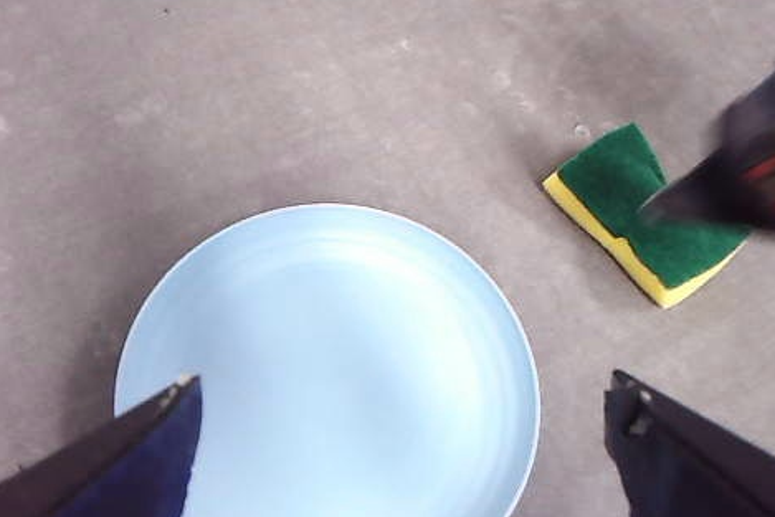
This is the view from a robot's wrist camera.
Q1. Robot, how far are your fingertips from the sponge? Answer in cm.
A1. 33.0 cm

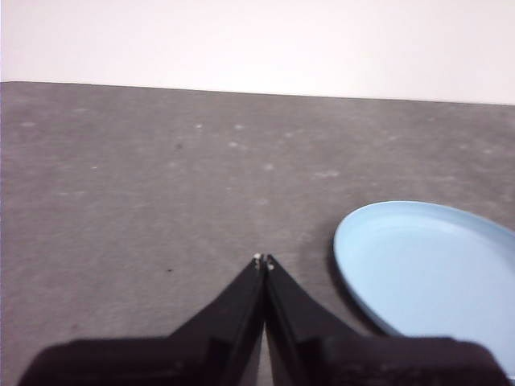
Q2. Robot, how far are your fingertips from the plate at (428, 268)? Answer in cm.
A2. 24.9 cm

